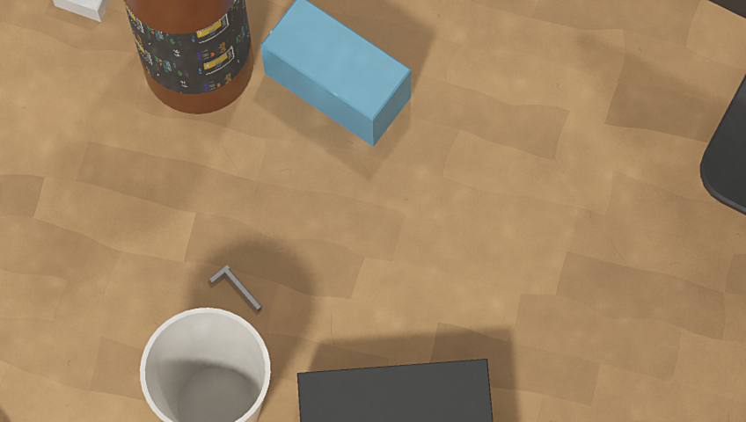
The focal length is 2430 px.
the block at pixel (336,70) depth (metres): 1.61
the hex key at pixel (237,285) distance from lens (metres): 1.62
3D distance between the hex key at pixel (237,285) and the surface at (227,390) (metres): 0.07
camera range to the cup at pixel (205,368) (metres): 1.60
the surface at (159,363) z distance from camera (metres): 1.53
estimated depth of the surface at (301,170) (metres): 1.64
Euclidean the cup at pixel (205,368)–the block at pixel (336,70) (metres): 0.21
